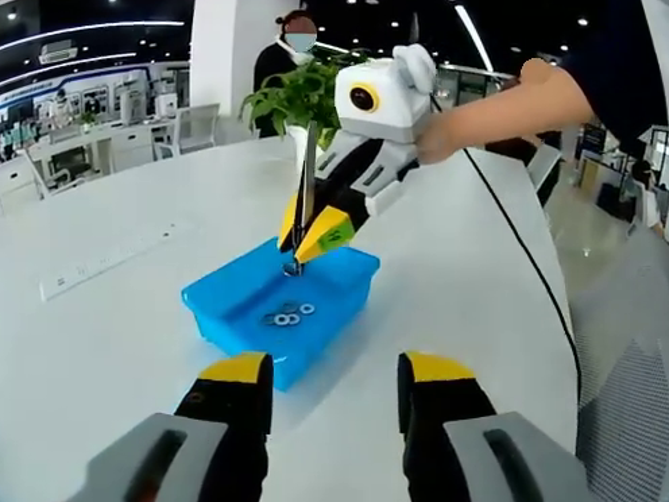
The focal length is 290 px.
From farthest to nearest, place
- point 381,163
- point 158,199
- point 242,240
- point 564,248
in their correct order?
point 564,248
point 158,199
point 242,240
point 381,163

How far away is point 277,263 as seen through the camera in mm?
332

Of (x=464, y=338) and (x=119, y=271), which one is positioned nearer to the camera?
(x=464, y=338)

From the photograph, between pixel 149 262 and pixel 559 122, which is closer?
pixel 559 122

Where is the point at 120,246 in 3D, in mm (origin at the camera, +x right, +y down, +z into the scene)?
(-346, 0, 367)

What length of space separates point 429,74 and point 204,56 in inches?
145.30

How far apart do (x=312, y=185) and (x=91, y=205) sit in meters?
0.632

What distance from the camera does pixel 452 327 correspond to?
28.1cm

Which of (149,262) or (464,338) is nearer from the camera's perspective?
(464,338)

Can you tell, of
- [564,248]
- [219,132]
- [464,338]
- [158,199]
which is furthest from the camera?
[219,132]

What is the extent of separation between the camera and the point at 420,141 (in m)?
0.242

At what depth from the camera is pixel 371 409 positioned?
20.0 cm

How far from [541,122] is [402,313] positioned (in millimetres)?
269

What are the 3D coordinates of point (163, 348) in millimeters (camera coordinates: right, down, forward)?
(-162, 97, 227)

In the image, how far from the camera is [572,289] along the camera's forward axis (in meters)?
1.576

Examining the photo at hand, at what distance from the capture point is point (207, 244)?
1.306 ft

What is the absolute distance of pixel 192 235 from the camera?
41.8cm

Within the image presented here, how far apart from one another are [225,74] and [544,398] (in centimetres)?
346.2

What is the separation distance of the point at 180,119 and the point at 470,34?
4.651 m

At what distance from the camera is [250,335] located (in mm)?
258

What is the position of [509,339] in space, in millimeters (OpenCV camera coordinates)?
(190, 101, 260)

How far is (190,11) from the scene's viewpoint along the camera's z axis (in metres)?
2.879

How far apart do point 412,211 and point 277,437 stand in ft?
1.575
